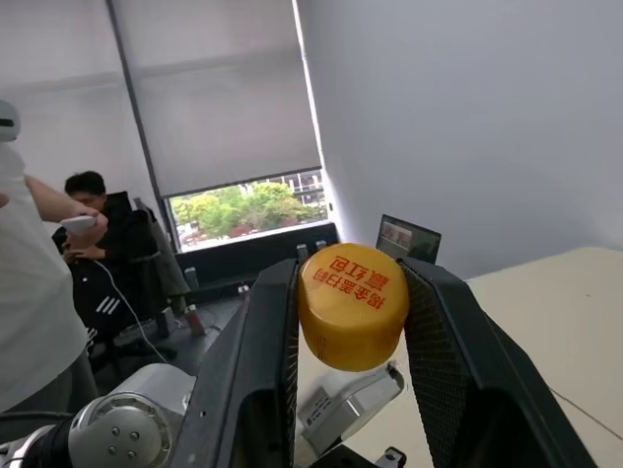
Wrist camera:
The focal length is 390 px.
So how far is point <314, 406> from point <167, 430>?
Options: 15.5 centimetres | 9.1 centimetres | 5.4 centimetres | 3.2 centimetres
9.1 centimetres
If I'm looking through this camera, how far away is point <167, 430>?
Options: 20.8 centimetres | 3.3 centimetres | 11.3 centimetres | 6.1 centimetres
20.8 centimetres
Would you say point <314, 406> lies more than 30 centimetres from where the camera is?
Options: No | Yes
No
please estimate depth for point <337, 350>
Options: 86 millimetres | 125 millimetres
86 millimetres
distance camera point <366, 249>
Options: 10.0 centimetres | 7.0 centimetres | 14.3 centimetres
10.0 centimetres
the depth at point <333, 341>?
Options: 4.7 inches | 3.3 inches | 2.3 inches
3.3 inches
